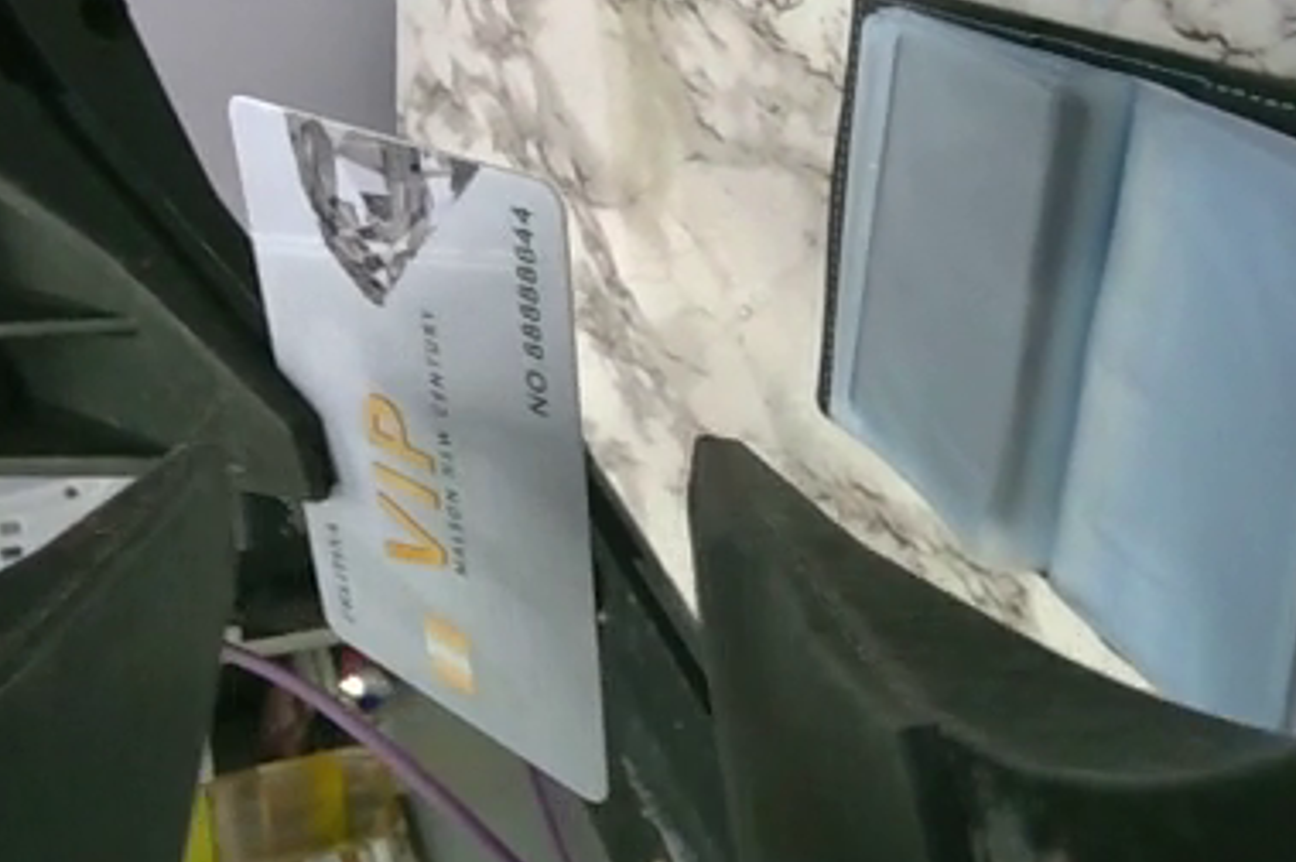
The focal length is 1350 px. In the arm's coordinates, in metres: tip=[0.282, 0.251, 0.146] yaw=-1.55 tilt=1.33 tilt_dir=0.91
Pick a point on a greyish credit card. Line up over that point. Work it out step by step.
Greyish credit card: pixel (418, 302)
Spot straight below the gripper: (524, 454)
Offset right in the picture: about -0.008 m
Offset up in the picture: about 0.016 m
Picture right, in the arm's axes = (cos(yaw), sin(yaw)) = (cos(-1.55), sin(-1.55)) = (0.021, -1.000)
Picture up, in the arm's axes = (-sin(yaw), cos(yaw)) = (1.000, 0.021)
Move = offset right * picture right + offset up * picture up = -0.008 * (0.021, -1.000) + 0.016 * (1.000, 0.021) = (0.016, 0.008) m
Target = tip + move = (0.282, 0.251) + (0.016, 0.008) = (0.298, 0.259) m
Distance to move = sqrt(0.016^2 + 0.008^2) = 0.018 m
Lined up to begin with (within 0.02 m)? 0.018 < 0.02, so yes
